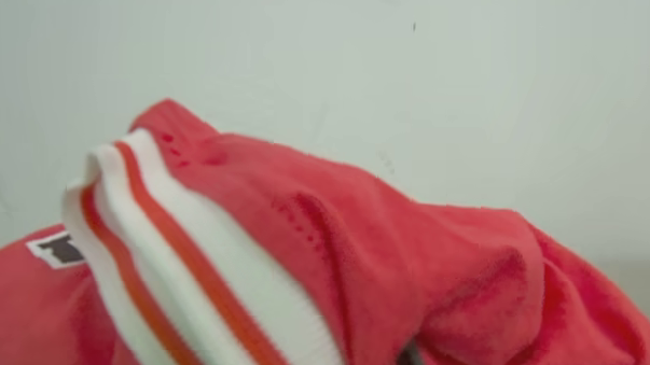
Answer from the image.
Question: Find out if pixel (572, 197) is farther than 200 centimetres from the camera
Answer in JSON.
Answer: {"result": false}

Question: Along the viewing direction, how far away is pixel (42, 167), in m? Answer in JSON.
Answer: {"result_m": 0.504}

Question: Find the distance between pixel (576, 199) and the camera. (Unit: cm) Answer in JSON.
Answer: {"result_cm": 88.0}

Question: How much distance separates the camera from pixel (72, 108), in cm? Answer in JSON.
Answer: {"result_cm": 50.0}

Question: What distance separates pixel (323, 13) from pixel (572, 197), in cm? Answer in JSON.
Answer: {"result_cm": 54.8}

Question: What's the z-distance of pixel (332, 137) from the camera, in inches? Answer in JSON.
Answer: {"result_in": 25.0}

